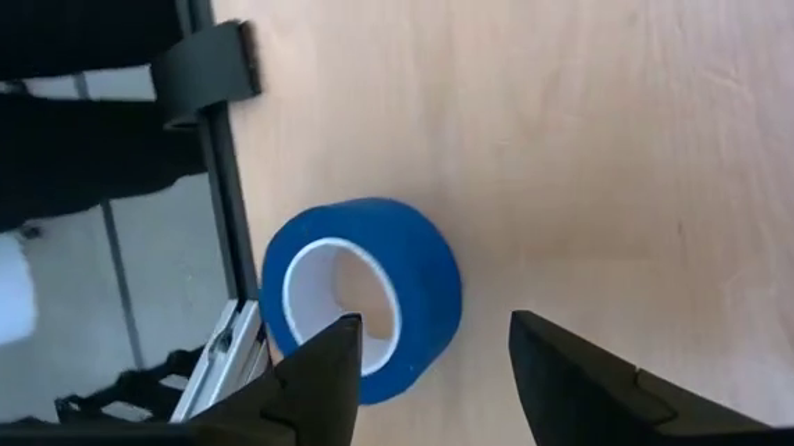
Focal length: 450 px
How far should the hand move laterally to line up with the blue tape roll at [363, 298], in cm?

2.0 cm to the left

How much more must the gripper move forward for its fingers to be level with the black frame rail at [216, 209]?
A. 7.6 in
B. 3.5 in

B. 3.5 in

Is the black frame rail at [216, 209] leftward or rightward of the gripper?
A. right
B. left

B. left

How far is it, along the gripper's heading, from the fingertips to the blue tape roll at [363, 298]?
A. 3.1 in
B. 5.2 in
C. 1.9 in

C. 1.9 in

